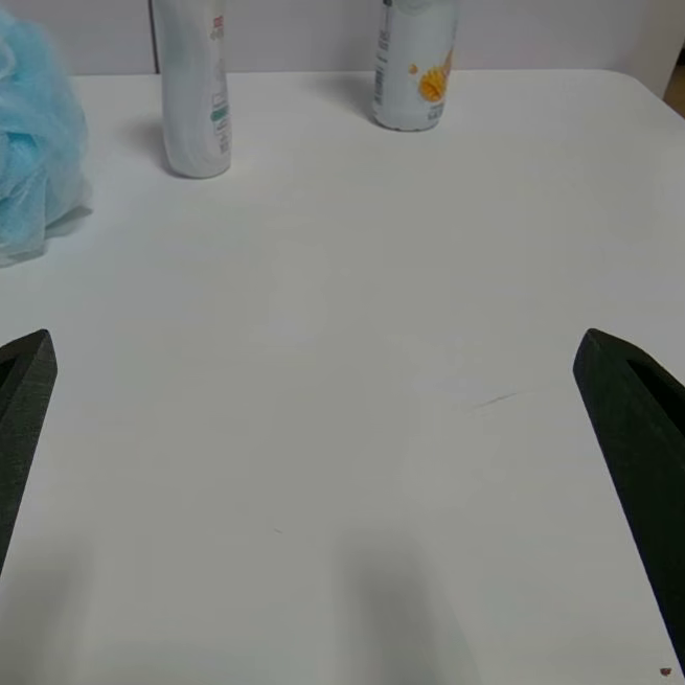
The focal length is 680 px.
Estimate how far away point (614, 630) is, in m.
0.198
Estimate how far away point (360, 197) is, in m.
0.406
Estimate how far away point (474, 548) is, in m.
0.221
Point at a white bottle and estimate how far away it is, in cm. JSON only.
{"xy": [400, 92], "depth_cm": 45.9}
